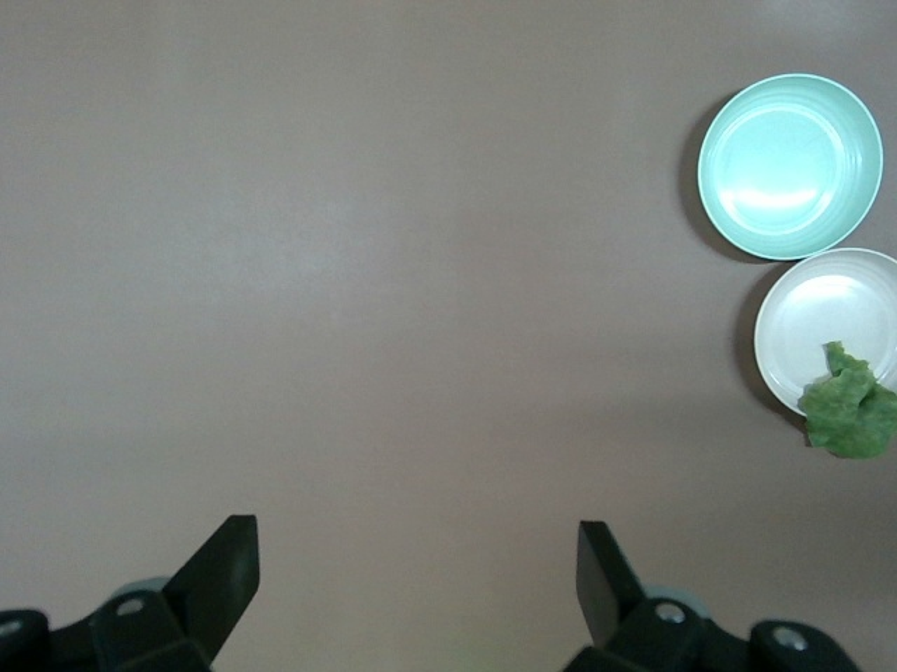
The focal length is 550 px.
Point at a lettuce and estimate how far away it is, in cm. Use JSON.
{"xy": [851, 412], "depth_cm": 60.9}
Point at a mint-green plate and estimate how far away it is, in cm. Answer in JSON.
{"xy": [789, 161], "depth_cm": 60.5}
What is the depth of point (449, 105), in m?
0.618
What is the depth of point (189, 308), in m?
0.652
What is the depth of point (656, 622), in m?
0.103
